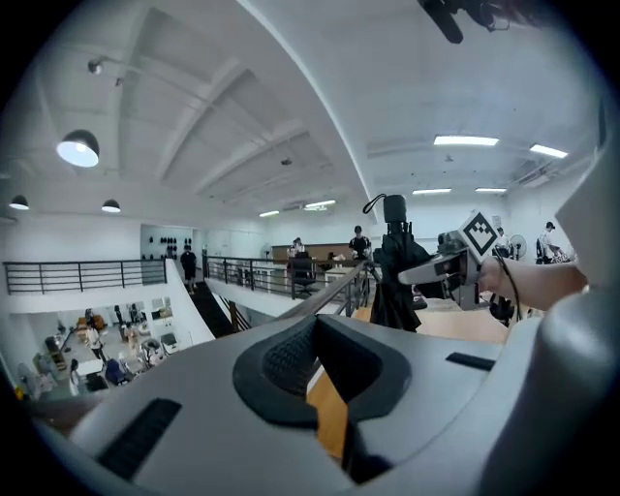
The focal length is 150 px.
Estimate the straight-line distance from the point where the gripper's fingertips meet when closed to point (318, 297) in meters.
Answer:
0.68

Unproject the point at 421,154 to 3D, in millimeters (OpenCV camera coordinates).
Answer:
(3047, -2519, 3055)

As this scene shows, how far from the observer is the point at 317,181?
5061 millimetres

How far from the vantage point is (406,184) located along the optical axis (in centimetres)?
487.3

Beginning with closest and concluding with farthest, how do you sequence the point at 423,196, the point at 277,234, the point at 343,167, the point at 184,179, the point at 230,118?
1. the point at 343,167
2. the point at 230,118
3. the point at 184,179
4. the point at 423,196
5. the point at 277,234

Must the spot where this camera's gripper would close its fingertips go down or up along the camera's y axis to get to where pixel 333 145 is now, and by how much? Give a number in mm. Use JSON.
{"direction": "up", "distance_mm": 1022}

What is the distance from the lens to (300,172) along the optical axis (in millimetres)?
4470

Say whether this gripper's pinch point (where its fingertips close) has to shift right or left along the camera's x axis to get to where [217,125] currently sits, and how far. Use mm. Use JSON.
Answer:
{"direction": "left", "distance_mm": 2013}

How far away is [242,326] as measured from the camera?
4.60 meters

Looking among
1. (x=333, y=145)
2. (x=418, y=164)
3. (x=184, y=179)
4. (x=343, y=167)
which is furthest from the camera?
(x=184, y=179)

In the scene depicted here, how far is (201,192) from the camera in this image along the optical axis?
201.24 inches

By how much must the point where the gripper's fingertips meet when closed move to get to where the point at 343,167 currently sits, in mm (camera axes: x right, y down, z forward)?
(388, -1022, 1535)

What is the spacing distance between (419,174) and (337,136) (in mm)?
4896

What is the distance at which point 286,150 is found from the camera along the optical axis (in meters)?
3.39

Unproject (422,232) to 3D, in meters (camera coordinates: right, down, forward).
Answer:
(4.823, -0.555, 5.403)

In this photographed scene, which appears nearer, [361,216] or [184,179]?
[184,179]

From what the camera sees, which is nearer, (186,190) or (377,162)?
(377,162)

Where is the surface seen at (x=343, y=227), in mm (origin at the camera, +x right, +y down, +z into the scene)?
(1543, -893, 6843)

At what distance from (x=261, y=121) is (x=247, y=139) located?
656 mm

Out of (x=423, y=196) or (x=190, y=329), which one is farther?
(x=423, y=196)

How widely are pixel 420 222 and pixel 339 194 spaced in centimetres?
380.0

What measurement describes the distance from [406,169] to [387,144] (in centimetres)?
144.5

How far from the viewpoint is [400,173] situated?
4.27 m

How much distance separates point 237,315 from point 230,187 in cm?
493.7

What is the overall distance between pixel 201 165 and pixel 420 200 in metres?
8.40

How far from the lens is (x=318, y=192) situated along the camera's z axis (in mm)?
5946

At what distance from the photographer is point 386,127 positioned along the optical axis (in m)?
2.48
